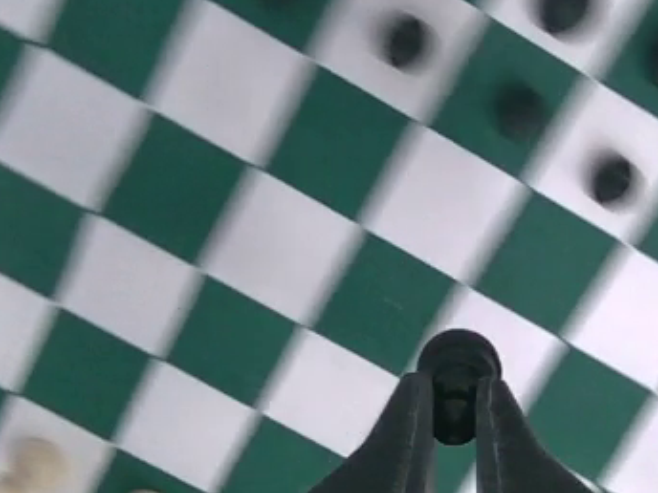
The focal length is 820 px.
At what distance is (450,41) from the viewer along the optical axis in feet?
0.798

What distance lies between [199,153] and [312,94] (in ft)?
0.131

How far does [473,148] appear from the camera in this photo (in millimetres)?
249

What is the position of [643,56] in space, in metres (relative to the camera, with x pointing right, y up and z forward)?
(0.093, 0.057, 0.233)

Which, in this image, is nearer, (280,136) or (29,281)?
(280,136)

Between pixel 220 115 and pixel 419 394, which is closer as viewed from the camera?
pixel 419 394

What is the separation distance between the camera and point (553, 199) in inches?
9.75

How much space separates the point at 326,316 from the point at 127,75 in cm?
9.5

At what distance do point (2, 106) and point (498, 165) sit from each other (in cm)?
15.2

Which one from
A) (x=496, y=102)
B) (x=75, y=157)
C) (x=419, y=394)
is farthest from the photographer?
(x=75, y=157)

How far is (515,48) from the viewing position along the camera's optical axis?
24.0 cm

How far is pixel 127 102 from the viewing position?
265mm

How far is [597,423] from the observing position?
0.856ft

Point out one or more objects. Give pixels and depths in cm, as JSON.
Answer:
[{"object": "board", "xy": [232, 222], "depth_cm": 26.8}]

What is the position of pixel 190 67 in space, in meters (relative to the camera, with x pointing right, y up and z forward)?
(-0.040, 0.053, 0.260)

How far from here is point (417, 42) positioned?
0.799ft

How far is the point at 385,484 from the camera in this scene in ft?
0.299

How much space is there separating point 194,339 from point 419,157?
0.313 feet
